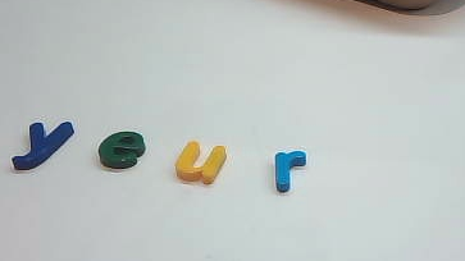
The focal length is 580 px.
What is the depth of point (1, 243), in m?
0.263
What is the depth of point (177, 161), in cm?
30.0
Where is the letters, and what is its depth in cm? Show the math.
Location: (122, 151)
Endpoints: (99, 149), (145, 149)
Size in the image = 145 - 99 = 46 px
Real size ~ 2.4 cm
Depth = focal length * real size / size in the image = 580 * 2.4 / 46 = 30.3 cm
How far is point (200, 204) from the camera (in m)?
0.284
